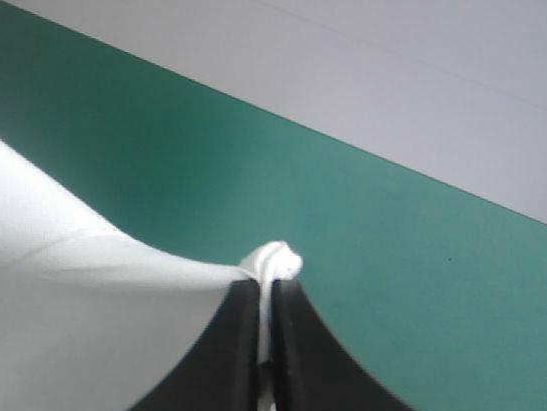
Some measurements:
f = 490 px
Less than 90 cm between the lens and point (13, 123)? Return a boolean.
true
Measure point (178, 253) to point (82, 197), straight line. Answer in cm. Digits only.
12.3
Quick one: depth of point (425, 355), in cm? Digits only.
50.2
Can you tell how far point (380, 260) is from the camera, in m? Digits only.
0.563
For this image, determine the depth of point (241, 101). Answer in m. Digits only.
0.689
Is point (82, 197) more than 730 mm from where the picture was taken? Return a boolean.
false
